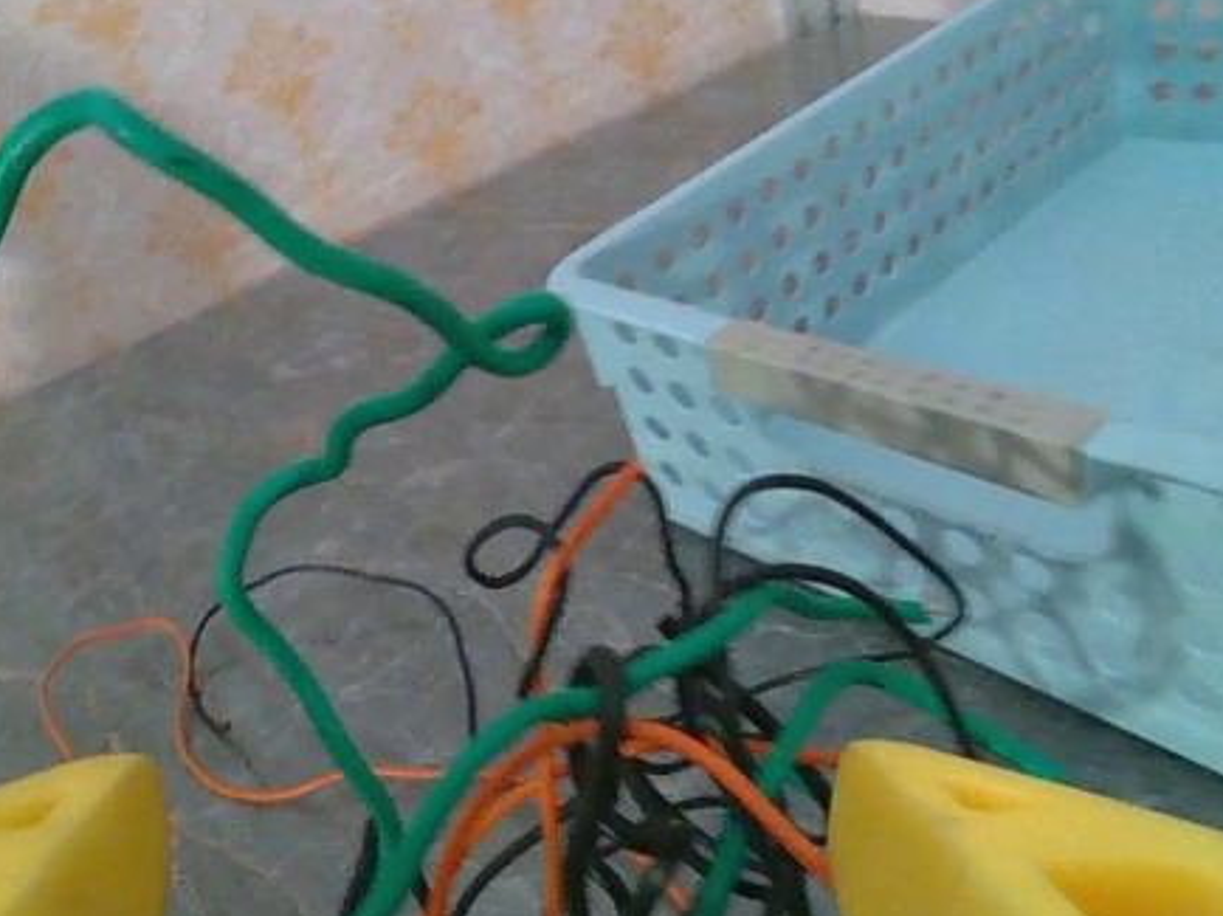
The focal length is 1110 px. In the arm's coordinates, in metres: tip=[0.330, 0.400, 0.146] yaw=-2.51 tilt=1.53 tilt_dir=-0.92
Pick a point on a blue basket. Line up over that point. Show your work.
Blue basket: pixel (1038, 291)
Where the gripper would land: below the image
Error right in the image ≈ 0.153 m
Error up in the image ≈ 0.262 m
Image right, in the arm's axes = (cos(yaw), sin(yaw)) = (cos(-2.51), sin(-2.51)) = (-0.807, -0.590)
Image up, in the arm's axes = (-sin(yaw), cos(yaw)) = (0.590, -0.807)
Move = error right × image right + error up × image up = 0.153 × (-0.807, -0.590) + 0.262 × (0.590, -0.807) = (0.031, -0.302) m
Target = tip + move = (0.330, 0.400) + (0.031, -0.302) = (0.361, 0.098) m
Distance to move = √(0.031² + (-0.302)²) = 0.304 m
Lined up to begin with (within 0.02 m)? 0.304 ≥ 0.02, so no
